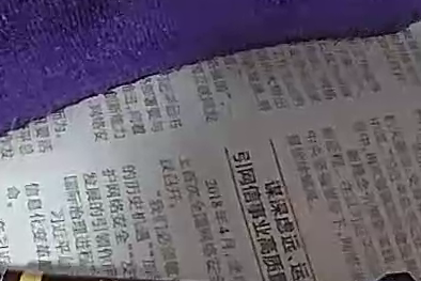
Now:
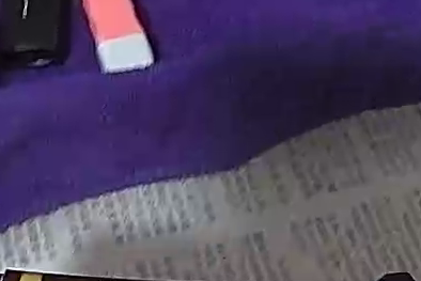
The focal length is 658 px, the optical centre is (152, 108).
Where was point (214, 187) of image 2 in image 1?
[371, 53]
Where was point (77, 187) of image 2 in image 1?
[207, 40]
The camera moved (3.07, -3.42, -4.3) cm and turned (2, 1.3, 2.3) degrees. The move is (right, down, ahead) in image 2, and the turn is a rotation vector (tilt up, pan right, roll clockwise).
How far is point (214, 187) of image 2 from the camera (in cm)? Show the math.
Same point in image 1: (371, 53)
Lens distortion: too large to triangulate
Depth by eye ≈ 20.0 cm
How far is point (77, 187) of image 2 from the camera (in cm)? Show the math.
Same point in image 1: (207, 40)
Lens distortion: small
With the camera's turn undone = (207, 40) rotated by (-2, -1.3, -2.3) degrees = (190, 61)
Shift in y = 61 − 187 = -126 px
Pixels from centre = 61 − 108 = -47 px
Depth = (focal length × move down − pixels from centre × move ahead) / shift = (658 × (-3.42) − (-47) × (-4.3)) / (-126) = (-2250.36 − 202.1) / (-126) = -2452.46 / (-126) = 19.5 cm
